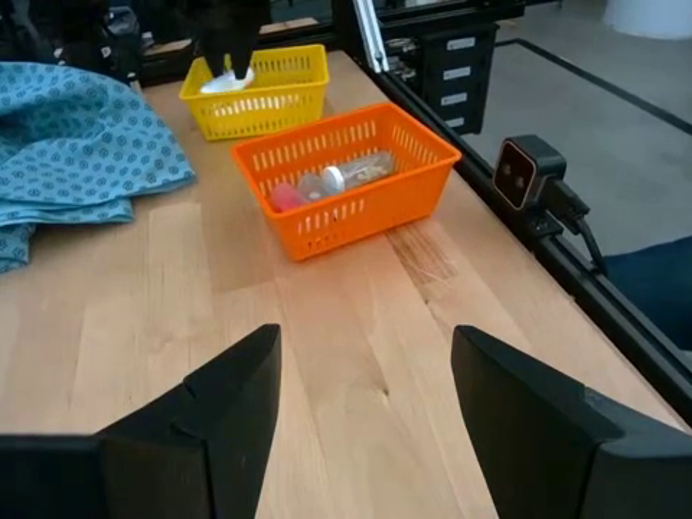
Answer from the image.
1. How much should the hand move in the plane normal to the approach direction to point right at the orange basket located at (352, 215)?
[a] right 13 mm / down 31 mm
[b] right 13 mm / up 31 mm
a
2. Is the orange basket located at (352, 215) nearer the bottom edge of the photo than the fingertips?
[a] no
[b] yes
a
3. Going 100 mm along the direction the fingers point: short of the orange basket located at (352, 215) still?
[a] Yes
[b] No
a
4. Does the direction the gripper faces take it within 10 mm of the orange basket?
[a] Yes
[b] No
b
